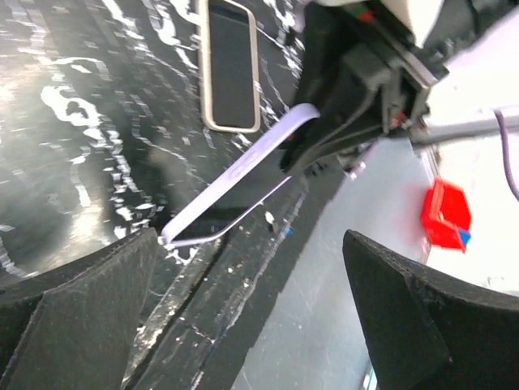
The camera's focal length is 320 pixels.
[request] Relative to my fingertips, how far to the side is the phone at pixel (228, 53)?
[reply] 28 millimeters to the left, approximately.
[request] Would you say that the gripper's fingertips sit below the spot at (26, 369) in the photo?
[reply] No.
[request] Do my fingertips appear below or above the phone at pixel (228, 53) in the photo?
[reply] In the photo, the fingertips are below the phone at pixel (228, 53).
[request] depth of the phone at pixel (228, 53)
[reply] It's 365 millimeters away.
